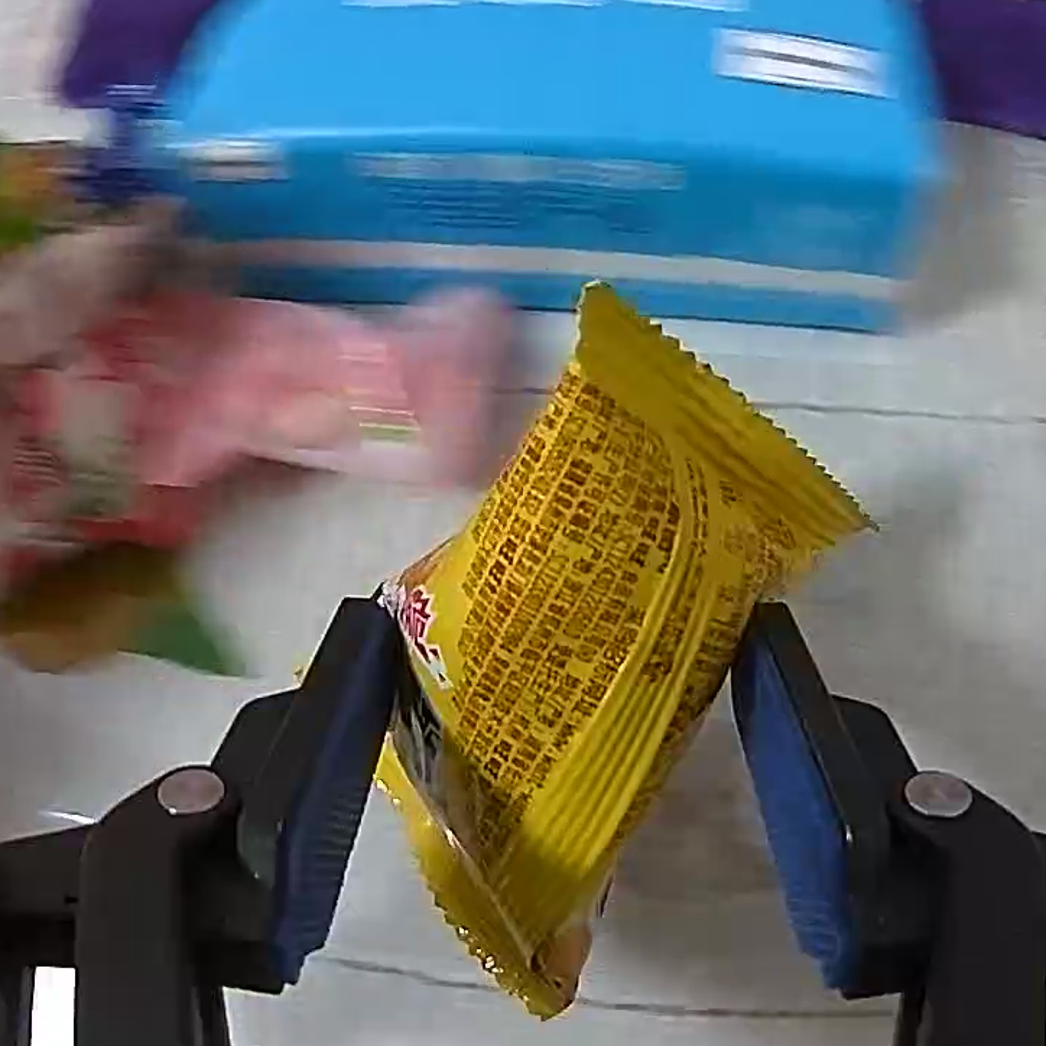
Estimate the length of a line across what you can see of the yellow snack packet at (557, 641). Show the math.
Actual size ≈ 3.8 cm
Endpoints: (422, 557), (692, 725)
Apparent size = √((692 - 422)² + (725 - 557)²) = 318 px
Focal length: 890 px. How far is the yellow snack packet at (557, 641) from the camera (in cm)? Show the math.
Distance = focal length × actual size / apparent size = 890 × 3.8 / 318 = 10.6 cm
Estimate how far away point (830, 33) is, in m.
0.159
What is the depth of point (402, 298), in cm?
20.3
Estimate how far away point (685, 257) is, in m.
0.175
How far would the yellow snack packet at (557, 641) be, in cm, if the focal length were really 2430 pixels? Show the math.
Distance = focal length × actual size / apparent size = 2430 × 3.8 / 318 = 29.0 cm
